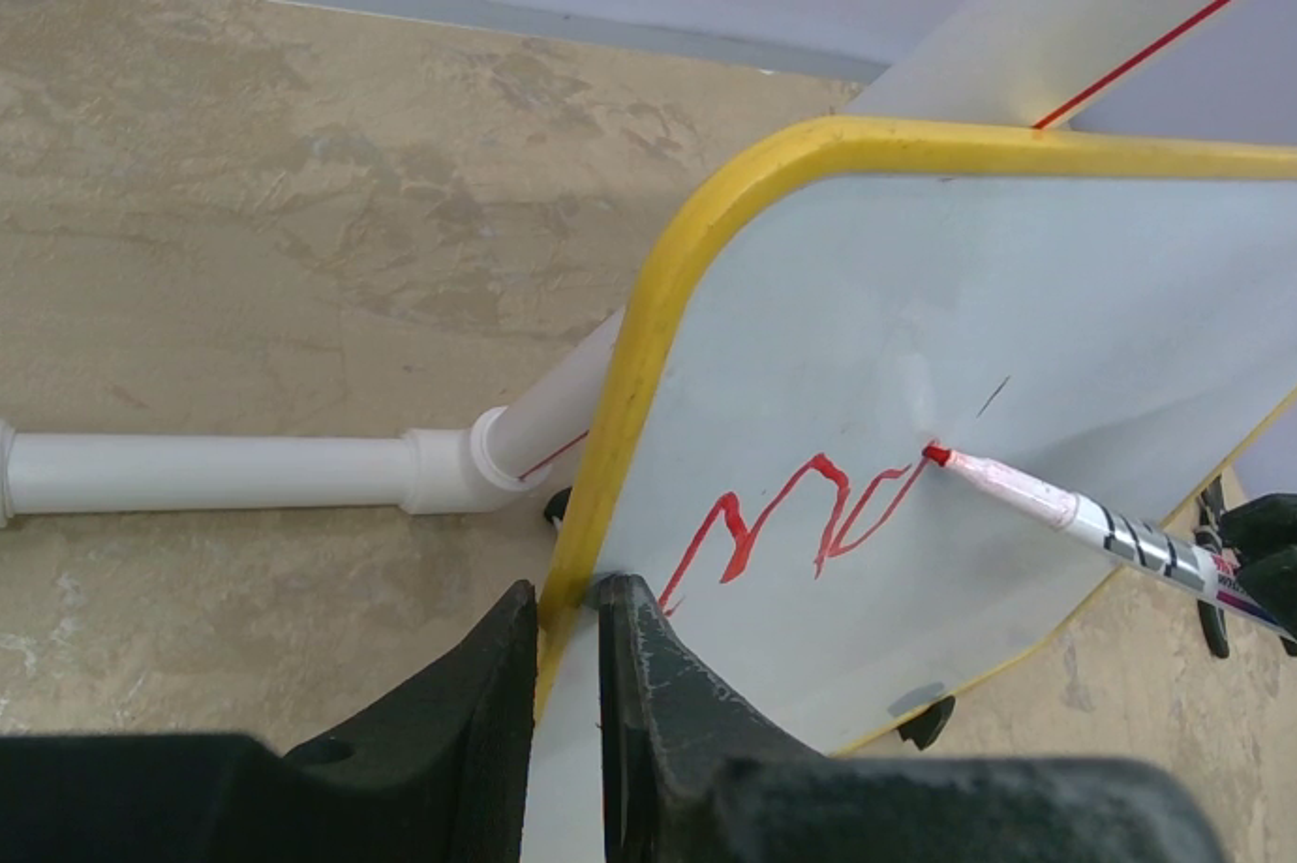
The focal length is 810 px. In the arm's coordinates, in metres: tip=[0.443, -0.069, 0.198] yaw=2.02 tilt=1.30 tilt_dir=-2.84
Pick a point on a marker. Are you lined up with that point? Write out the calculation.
Marker: at (1072, 514)
Spot straight below the gripper: (581, 589)
Error right in the image: about 0.101 m
Error up in the image: about 0.021 m
Image right, in the arm's axes = (cos(yaw), sin(yaw)) = (cos(2.02), sin(2.02)) = (-0.434, 0.901)
Image up, in the arm's axes = (-sin(yaw), cos(yaw)) = (-0.901, -0.434)
Move = error right * image right + error up * image up = 0.101 * (-0.434, 0.901) + 0.021 * (-0.901, -0.434) = (-0.063, 0.082) m
Goal = tip + move = (0.443, -0.069) + (-0.063, 0.082) = (0.380, 0.013) m
Distance to move = sqrt((-0.063)^2 + 0.082^2) = 0.103 m
Lined up (within 0.02 m)? 0.103 >= 0.02, so no
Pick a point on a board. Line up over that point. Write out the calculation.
Board: at (1057, 301)
Spot straight below the gripper: (581, 589)
Error right in the image: about 0.078 m
Error up in the image: about 0.056 m
Image right, in the arm's axes = (cos(yaw), sin(yaw)) = (cos(2.02), sin(2.02)) = (-0.434, 0.901)
Image up, in the arm's axes = (-sin(yaw), cos(yaw)) = (-0.901, -0.434)
Move = error right * image right + error up * image up = 0.078 * (-0.434, 0.901) + 0.056 * (-0.901, -0.434) = (-0.084, 0.046) m
Goal = tip + move = (0.443, -0.069) + (-0.084, 0.046) = (0.359, -0.023) m
Distance to move = sqrt((-0.084)^2 + 0.046^2) = 0.096 m
Already lined up (within 0.02 m)? 0.096 >= 0.02, so no
